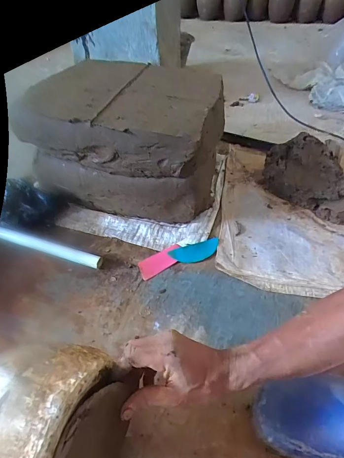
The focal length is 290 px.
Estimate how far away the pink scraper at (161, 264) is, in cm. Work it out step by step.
Opposite edges: (138, 267), (179, 247)
Actual size ≈ 9.6 cm
Size in the image = √((179 - 138)² + (267 - 247)²) = 46 px
Depth = focal length · actual size / size in the image = 290 · 9.6 / 46 = 60.5 cm
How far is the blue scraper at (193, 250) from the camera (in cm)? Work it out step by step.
Opposite edges: (168, 254), (218, 241)
Actual size ≈ 11.1 cm
Size in the image = √((218 - 168)² + (254 - 241)²) = 52 px
Depth = focal length · actual size / size in the image = 290 · 11.1 / 52 = 61.9 cm
